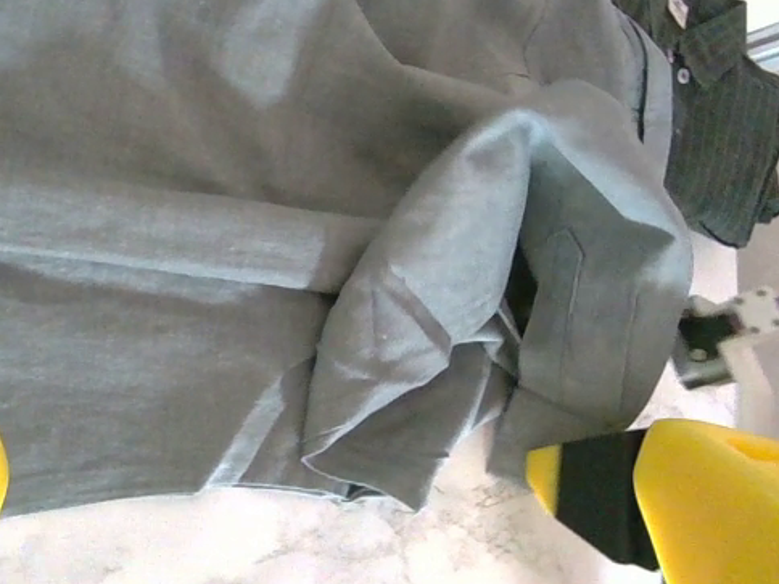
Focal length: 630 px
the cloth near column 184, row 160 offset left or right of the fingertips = left 0.055 m
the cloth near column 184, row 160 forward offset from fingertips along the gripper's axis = 0.168 m
